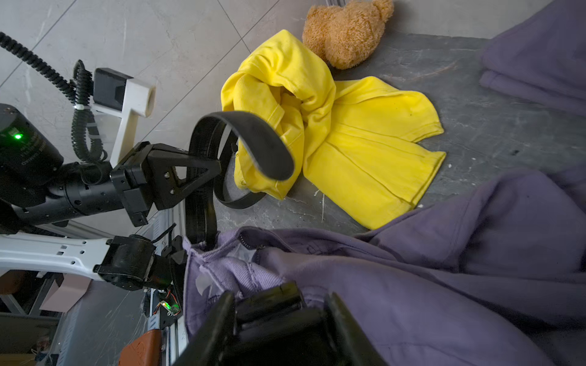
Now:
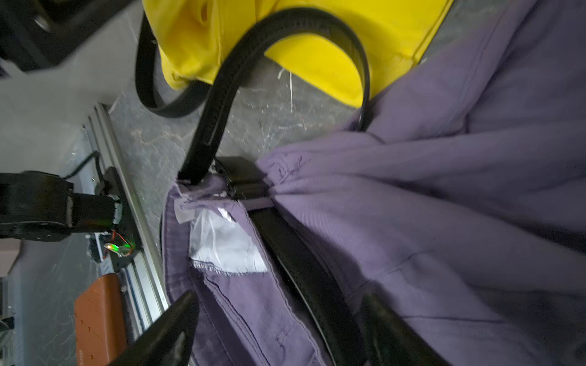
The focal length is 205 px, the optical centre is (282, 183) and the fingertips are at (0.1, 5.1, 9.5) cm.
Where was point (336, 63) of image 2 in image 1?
[357, 196]
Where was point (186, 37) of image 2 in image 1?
[259, 170]
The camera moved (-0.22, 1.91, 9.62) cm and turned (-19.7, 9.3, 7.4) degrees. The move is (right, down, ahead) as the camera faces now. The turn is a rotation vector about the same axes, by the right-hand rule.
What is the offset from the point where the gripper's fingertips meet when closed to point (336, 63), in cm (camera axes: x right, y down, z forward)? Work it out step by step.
Same point in image 1: (357, 196)
Lens distortion: small, but non-square pixels can throw off triangulation
Depth ≈ 23.5 cm
Right of the camera ≈ 6.2 cm
Down from the camera ≈ -12.8 cm
From the fingertips = (right, down, depth) − fingertips = (6.2, -12.8, 23.5) − (0.1, 5.1, 9.5) = (6.1, -17.9, 14.0) cm
Is that point where the fingertips would close? no
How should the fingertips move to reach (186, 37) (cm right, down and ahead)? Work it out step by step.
Same point in image 1: (259, 170)
Lens distortion: small, but non-square pixels can throw off triangulation
Depth ≈ 22.3 cm
Right of the camera ≈ -10.4 cm
Down from the camera ≈ -14.8 cm
From the fingertips = (right, down, depth) − fingertips = (-10.4, -14.8, 22.3) − (0.1, 5.1, 9.5) = (-10.5, -19.9, 12.8) cm
Is that point where the fingertips would close? no
